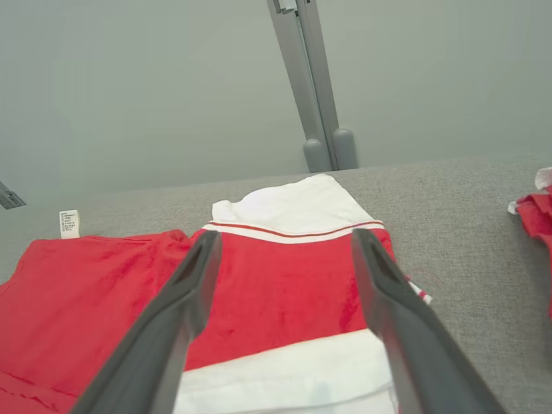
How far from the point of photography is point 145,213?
390 millimetres

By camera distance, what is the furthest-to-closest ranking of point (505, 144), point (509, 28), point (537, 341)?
point (505, 144)
point (509, 28)
point (537, 341)

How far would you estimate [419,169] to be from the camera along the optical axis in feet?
1.053

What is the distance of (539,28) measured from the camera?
45.7 cm

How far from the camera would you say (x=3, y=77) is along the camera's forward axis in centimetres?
69.7

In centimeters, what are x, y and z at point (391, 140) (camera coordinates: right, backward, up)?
(22.1, -63.0, 12.8)

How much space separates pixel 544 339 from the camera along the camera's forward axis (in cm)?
17.1

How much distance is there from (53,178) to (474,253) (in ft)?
3.348

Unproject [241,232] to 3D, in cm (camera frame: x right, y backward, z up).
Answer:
(-3.1, -28.5, -2.2)

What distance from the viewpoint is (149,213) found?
0.387m

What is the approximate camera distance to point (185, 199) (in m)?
0.392

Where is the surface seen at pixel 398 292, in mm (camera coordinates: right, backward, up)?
(30, -80, -21)

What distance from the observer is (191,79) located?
617 mm

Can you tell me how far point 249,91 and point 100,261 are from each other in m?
0.411

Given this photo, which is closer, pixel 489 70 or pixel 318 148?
pixel 489 70

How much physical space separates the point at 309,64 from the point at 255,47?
9.6 cm

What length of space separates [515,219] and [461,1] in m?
0.385

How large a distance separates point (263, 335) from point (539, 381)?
14.8 cm

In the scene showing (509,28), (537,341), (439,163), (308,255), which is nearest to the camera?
(537,341)

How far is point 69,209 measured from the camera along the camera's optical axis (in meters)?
0.464

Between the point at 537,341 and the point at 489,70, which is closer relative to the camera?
the point at 537,341

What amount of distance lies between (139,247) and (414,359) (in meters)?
0.289

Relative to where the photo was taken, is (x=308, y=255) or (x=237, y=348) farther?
(x=308, y=255)
